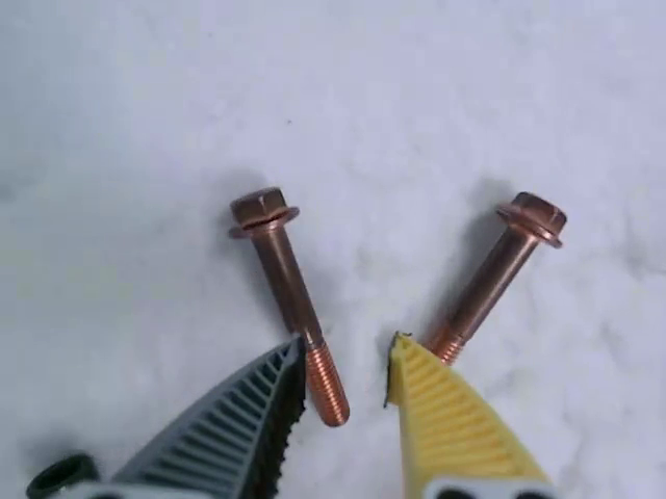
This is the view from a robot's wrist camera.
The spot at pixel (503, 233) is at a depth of 0.14m.
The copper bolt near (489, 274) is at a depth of 0.14m.
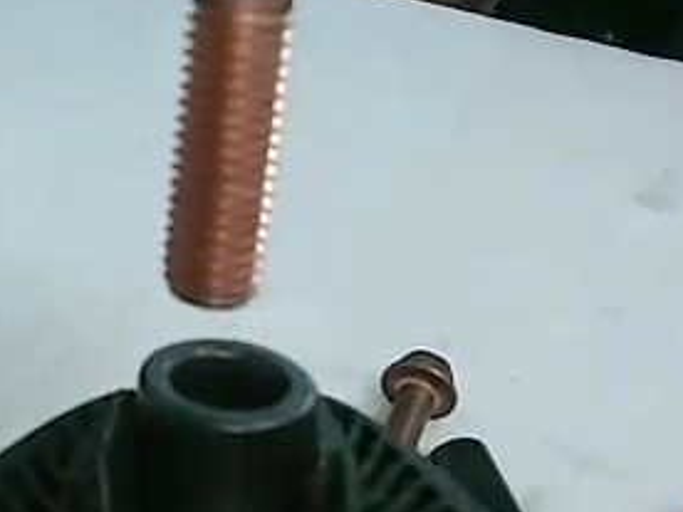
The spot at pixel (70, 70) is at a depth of 0.46m.
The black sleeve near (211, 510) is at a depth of 0.12m.
